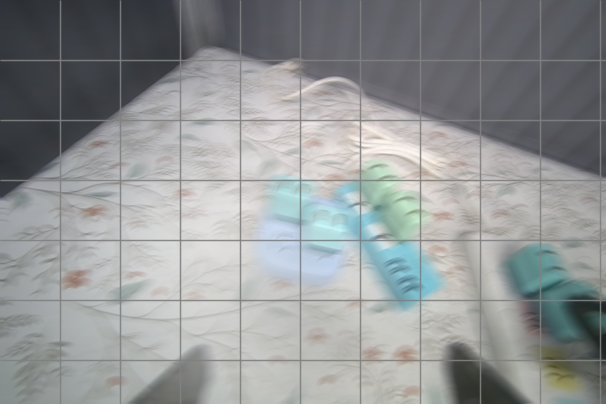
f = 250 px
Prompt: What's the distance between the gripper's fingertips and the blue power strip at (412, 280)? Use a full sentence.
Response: Measured at the fingertips, my distance to the blue power strip at (412, 280) is 7.8 in.

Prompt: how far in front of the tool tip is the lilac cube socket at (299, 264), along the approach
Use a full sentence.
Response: The forward offset of the lilac cube socket at (299, 264) from the gripper's fingertips along the tool axis is 5.7 in.

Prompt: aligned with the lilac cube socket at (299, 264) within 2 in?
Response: no

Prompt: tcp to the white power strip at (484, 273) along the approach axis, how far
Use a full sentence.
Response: In the gripper's forward direction, the gap from the tips to the white power strip at (484, 273) measures 6.7 in.

